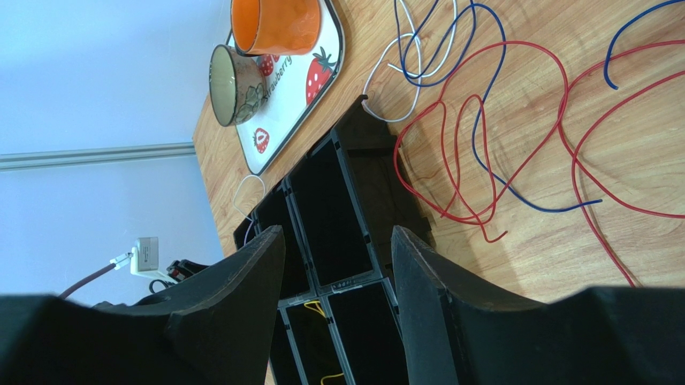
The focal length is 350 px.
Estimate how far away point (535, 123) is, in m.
0.250
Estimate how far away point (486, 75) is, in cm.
27.5
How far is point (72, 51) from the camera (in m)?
0.601
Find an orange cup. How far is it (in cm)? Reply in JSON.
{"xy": [276, 24], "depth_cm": 39.6}
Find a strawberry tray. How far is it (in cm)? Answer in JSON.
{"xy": [301, 75], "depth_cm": 48.8}
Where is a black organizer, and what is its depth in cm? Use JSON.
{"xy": [339, 202], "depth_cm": 42.6}
